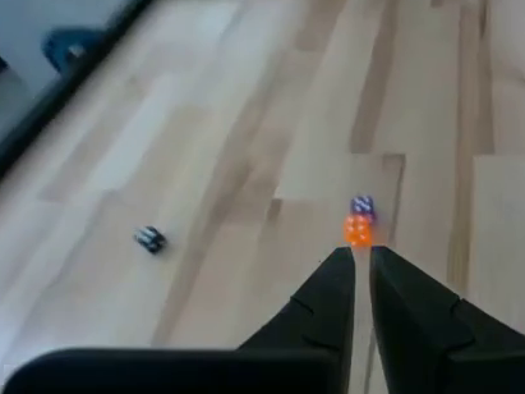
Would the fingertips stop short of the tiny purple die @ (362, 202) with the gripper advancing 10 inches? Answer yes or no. no
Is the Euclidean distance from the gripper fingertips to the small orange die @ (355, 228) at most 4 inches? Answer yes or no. no
